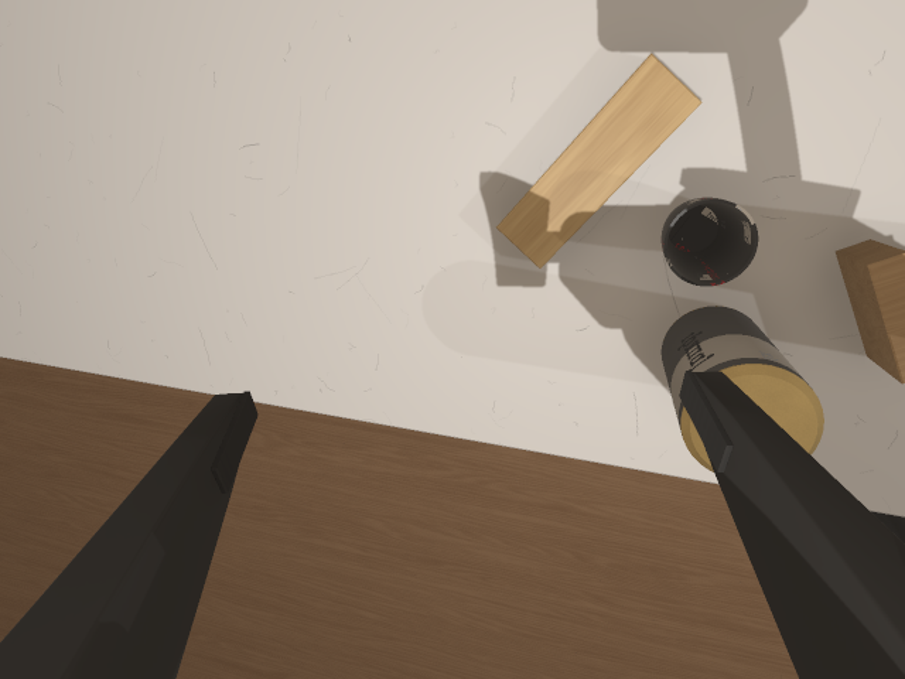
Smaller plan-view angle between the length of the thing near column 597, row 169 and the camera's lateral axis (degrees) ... 49 deg
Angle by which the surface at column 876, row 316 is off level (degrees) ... 89 deg
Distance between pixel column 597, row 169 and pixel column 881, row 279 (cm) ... 17.0 cm
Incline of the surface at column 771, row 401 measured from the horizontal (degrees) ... 0 deg
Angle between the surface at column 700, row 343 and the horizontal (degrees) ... 90 deg
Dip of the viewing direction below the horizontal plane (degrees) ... 66 deg
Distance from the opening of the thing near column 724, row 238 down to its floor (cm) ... 6.8 cm
